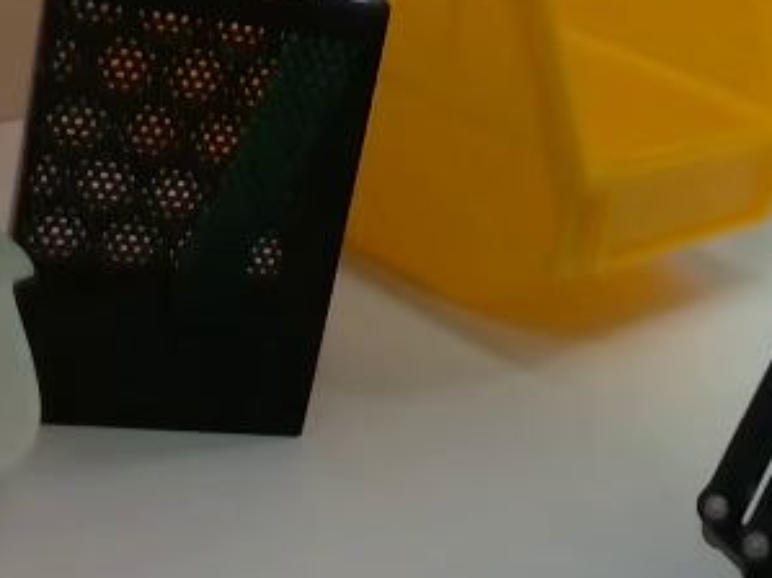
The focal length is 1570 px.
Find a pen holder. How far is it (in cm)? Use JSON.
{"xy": [202, 89], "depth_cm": 34.0}
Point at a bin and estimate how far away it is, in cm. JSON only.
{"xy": [540, 19], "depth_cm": 42.8}
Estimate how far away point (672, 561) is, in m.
0.37
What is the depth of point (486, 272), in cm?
45.7
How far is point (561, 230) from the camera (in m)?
0.43
